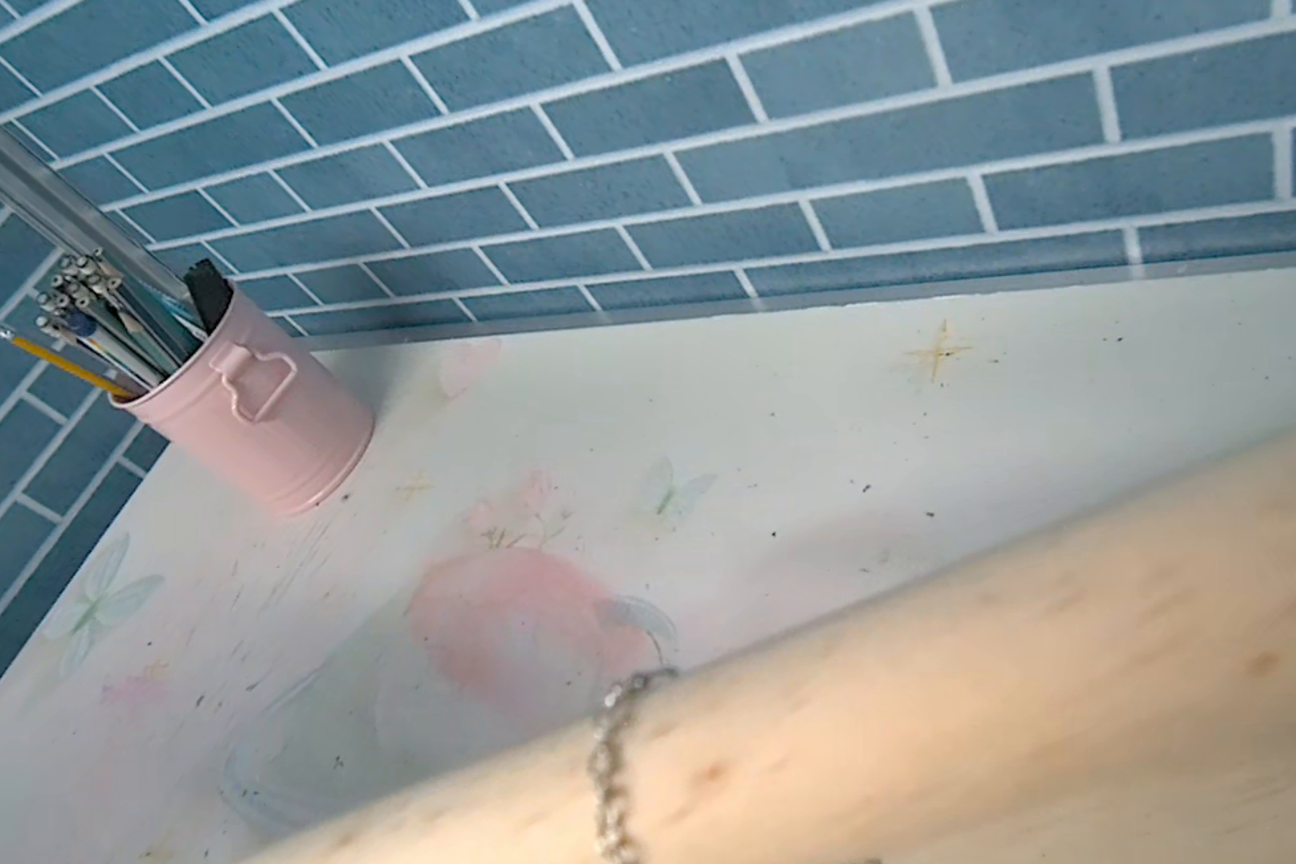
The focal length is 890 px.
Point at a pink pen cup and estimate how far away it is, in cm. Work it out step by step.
Location: (258, 410)
Opposite edges: (191, 357), (333, 489)
Apparent size = √((333 - 191)² + (489 - 357)²) = 194 px
Real size ≈ 11.3 cm
Distance = focal length × real size / apparent size = 890 × 11.3 / 194 = 51.8 cm
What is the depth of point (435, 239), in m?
0.606
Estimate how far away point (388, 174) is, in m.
0.564
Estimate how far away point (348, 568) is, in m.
0.538
